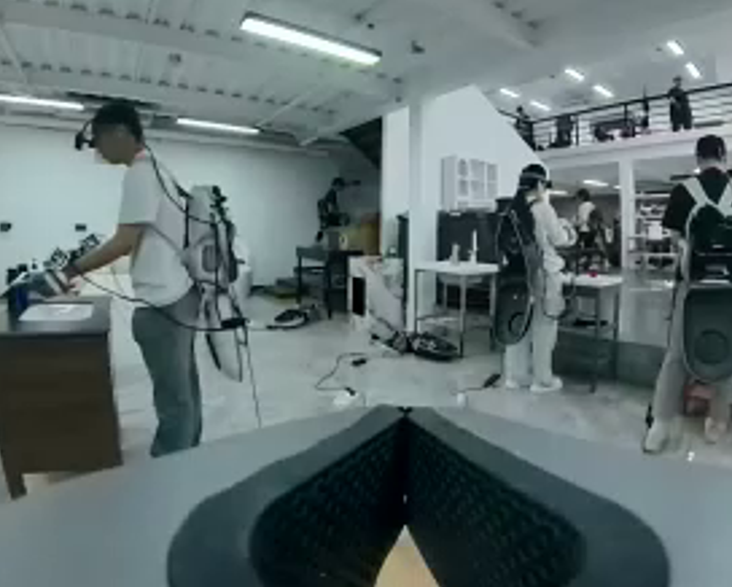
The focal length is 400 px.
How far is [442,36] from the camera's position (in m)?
3.264

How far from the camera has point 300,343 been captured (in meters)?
4.321

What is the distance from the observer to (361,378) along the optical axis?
3346 millimetres

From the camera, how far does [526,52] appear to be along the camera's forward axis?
306.5cm

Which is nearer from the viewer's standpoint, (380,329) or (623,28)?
(623,28)

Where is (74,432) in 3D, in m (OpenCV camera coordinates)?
(-1.152, 0.596, 1.479)

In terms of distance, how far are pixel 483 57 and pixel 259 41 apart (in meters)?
2.310

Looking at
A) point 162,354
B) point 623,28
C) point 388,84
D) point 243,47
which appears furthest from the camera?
point 388,84

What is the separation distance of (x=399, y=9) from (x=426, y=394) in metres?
3.106

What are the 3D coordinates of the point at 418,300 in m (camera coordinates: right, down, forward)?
(0.589, 0.085, 4.609)

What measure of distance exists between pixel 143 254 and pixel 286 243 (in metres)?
5.232

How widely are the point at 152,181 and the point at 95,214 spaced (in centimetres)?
501.6

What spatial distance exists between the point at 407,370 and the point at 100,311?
7.921ft

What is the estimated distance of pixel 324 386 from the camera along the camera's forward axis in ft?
10.457

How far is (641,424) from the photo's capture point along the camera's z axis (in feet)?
7.288

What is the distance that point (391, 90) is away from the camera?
459.1cm

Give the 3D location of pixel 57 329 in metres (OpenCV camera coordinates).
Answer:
(-1.186, 0.190, 1.425)

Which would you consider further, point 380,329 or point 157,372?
point 380,329

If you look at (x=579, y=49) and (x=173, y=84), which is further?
(x=173, y=84)

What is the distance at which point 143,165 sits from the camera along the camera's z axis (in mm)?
1470

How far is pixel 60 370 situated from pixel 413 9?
11.080ft

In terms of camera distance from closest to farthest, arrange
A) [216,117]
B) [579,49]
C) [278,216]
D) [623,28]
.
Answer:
[623,28] → [579,49] → [216,117] → [278,216]

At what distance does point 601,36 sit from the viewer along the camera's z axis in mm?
2505
